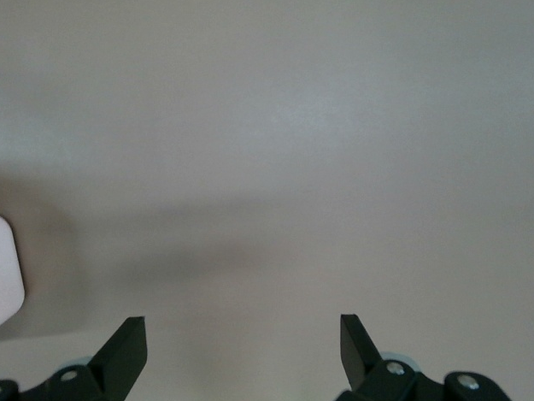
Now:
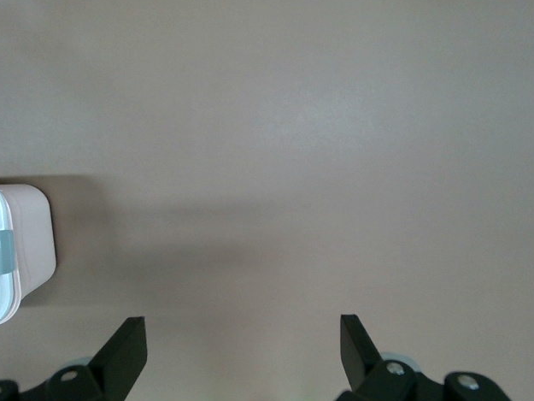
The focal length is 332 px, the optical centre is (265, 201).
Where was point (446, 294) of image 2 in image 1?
[439, 291]
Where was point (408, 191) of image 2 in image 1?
[392, 188]
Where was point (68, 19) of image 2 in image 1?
[14, 28]
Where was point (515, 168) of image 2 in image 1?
[500, 156]
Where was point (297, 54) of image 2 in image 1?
[265, 51]
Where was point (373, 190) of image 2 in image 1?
[356, 189]
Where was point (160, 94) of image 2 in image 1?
[122, 103]
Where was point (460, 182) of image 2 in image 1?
[444, 175]
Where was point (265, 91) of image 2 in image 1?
[234, 93]
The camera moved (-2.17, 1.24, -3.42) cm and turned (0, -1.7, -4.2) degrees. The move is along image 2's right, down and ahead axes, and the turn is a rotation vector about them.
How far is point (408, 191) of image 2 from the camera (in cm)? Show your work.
Match in image 1: (392, 188)
Lens distortion: small
Corrected for the turn = (392, 188) rotated by (0, 1.7, 4.2) degrees = (404, 198)
Shift in y = 198 - 191 = 7 px, too small to triangulate
Estimated depth ≈ 61.3 cm
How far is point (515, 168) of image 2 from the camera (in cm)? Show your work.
Match in image 1: (500, 156)
Lens distortion: small
Corrected for the turn = (500, 156) rotated by (0, 1.7, 4.2) degrees = (518, 173)
Shift in y = 173 - 168 = 5 px, too small to triangulate
Estimated depth ≈ 60.1 cm
